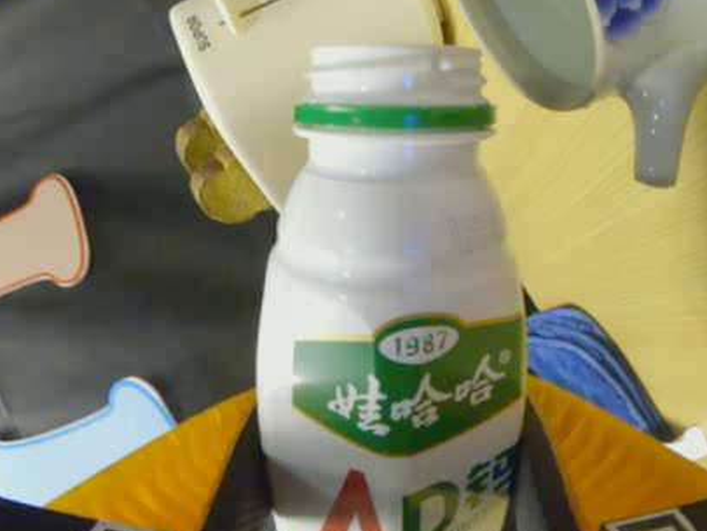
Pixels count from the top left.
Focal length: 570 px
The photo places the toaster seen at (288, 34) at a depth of 31.3 centimeters.
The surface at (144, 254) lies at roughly 58.2 centimeters from the camera.
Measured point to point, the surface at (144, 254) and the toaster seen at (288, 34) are 36.1 centimeters apart.
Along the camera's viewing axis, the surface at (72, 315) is 57.9 centimeters out.
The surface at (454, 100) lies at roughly 9.0 centimeters from the camera.
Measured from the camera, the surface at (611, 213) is 30.3 centimeters away.
